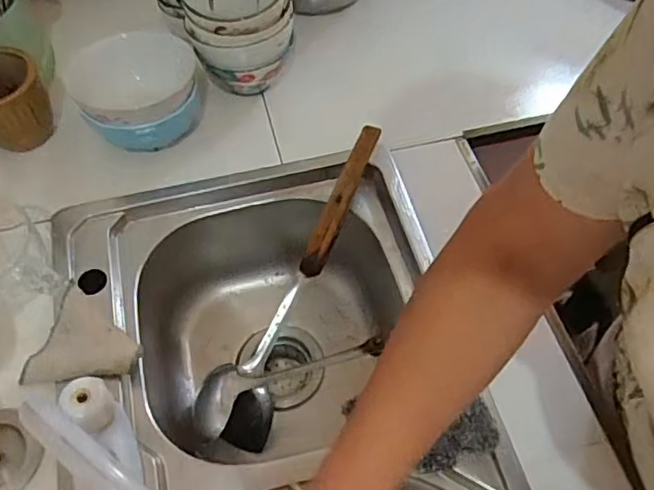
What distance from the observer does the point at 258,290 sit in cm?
78.6

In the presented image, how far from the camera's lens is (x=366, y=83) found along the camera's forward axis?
108.3cm

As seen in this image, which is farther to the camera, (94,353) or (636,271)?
(94,353)

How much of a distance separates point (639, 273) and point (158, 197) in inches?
20.08

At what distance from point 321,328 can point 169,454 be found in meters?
0.279

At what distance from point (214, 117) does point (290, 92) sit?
218 millimetres

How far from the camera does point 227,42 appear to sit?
0.661 m

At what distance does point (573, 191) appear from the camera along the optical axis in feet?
1.082

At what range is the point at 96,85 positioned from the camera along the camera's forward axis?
2.294 feet

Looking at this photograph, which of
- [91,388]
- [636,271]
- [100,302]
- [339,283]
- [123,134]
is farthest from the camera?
[339,283]

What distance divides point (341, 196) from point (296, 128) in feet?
1.235

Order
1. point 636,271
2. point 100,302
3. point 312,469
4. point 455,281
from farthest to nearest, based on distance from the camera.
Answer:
1. point 100,302
2. point 312,469
3. point 455,281
4. point 636,271

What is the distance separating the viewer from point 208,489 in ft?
1.718

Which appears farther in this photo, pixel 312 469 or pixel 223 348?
pixel 223 348

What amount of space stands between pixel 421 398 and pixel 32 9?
86.6 centimetres

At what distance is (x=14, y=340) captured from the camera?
1.930 ft

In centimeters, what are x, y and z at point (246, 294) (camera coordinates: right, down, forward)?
(-10.9, 6.7, 78.2)

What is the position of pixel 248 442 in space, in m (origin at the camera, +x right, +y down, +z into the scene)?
(-0.094, 0.236, 0.690)

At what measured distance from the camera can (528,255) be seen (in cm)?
38.6

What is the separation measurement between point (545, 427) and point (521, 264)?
252 millimetres

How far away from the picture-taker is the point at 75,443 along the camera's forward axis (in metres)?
0.284

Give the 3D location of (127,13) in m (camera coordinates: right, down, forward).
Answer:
(-0.325, -0.376, 0.948)
